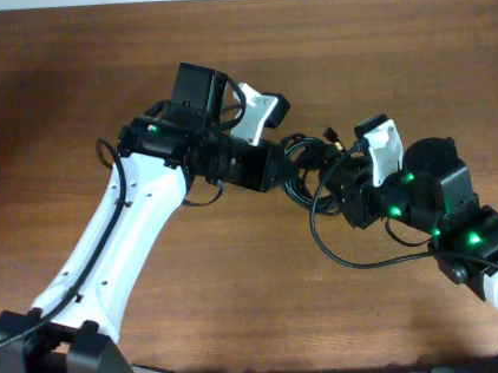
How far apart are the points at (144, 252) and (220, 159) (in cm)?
17.6
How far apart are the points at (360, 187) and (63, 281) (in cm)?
35.1
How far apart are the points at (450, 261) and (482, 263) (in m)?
0.037
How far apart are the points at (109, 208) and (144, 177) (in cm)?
4.3
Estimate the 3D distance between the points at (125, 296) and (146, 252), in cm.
4.9
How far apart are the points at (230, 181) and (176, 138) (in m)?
0.151
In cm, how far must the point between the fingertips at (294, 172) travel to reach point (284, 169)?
1.6
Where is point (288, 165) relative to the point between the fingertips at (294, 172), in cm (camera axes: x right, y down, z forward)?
-0.8, -1.0, -2.3
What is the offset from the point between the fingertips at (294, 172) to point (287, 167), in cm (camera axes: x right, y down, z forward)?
-0.9, -0.8, -2.3
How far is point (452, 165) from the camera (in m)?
0.561
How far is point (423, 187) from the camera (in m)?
0.586
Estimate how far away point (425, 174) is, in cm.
57.0
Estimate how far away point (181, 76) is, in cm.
60.1
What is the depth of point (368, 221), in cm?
69.1
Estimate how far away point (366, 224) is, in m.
0.689
